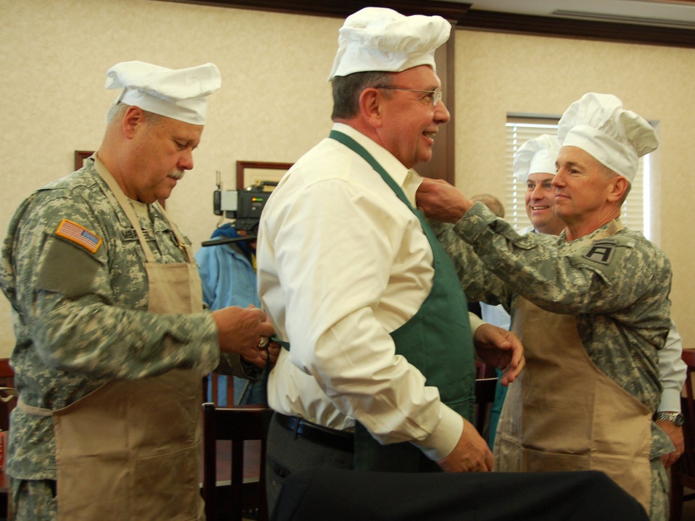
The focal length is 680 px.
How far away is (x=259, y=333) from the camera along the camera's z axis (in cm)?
158

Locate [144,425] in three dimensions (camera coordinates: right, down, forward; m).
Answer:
(-0.45, 0.36, 1.51)

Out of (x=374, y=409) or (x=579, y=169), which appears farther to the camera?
(x=579, y=169)

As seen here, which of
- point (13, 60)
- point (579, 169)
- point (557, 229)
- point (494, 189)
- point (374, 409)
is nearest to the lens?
point (374, 409)

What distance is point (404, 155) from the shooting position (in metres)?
1.50

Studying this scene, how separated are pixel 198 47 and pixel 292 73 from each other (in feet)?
2.03

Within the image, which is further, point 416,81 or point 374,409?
point 416,81

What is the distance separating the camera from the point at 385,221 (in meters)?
1.29

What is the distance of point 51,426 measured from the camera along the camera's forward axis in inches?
56.0

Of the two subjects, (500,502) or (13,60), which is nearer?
(500,502)

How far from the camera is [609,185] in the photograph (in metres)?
1.80

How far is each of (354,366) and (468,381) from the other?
0.36 meters

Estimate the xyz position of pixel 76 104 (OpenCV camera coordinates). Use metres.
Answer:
(-1.66, -0.95, 4.17)

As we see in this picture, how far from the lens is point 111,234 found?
4.87ft

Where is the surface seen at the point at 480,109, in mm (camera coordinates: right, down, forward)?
(951, -1087, 4907)

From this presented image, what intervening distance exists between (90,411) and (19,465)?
17cm

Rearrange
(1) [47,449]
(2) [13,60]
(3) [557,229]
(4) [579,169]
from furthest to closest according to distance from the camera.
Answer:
(2) [13,60] → (3) [557,229] → (4) [579,169] → (1) [47,449]

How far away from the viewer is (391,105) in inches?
57.4

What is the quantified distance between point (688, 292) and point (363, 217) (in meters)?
4.79

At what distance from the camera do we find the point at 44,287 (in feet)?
4.33

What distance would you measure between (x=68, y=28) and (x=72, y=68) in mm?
243

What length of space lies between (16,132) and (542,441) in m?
3.65

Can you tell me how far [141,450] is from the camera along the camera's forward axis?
1.50 m
